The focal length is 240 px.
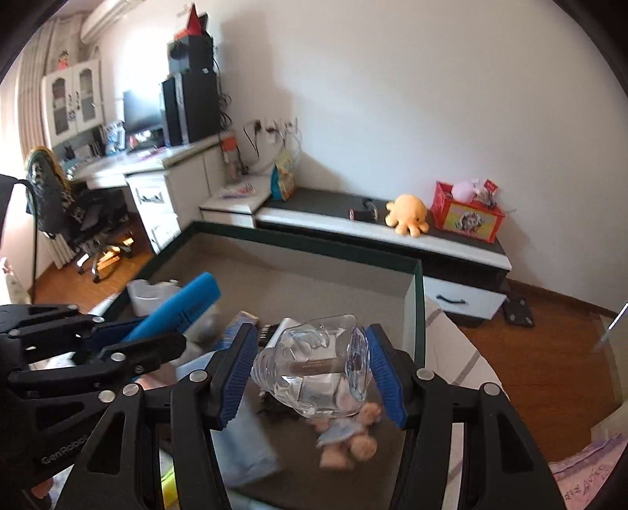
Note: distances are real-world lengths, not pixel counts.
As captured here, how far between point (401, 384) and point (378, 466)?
0.127m

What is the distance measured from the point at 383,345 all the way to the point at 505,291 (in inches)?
46.27

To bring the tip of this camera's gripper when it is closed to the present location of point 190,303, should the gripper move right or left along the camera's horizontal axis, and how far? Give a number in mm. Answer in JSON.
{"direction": "left", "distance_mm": 74}

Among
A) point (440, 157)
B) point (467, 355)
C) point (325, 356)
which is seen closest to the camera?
point (325, 356)

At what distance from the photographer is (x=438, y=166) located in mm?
992

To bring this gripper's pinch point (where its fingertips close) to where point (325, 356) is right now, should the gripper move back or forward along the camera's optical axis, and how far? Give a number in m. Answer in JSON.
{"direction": "back", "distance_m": 0.025}

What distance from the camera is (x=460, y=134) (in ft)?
2.793

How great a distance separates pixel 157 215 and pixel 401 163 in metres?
1.202

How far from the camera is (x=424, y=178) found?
1053 mm

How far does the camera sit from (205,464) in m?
0.039

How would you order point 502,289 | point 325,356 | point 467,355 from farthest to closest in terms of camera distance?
point 502,289
point 467,355
point 325,356

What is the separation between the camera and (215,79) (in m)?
0.885

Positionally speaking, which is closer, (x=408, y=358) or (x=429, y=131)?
(x=408, y=358)

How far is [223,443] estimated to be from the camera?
0.104m

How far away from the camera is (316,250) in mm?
261

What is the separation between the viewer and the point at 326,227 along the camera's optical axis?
957 millimetres

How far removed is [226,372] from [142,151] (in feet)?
5.010

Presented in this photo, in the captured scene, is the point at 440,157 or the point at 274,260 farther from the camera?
the point at 440,157

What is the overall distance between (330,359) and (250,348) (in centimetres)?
3.6

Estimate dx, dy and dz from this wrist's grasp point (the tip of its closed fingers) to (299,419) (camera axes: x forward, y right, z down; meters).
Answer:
(0.035, -0.009, 0.082)

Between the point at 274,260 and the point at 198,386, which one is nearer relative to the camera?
the point at 198,386

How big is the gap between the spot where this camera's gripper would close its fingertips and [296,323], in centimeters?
7.7

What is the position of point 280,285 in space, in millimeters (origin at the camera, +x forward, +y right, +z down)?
(277, -33, 20)

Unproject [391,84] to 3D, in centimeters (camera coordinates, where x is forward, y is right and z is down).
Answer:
(81.2, 37.3, -83.4)

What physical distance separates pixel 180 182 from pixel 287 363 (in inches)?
41.41

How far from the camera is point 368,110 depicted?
929mm

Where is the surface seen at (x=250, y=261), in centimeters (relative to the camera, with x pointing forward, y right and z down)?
(29.7, -7.4, -0.9)
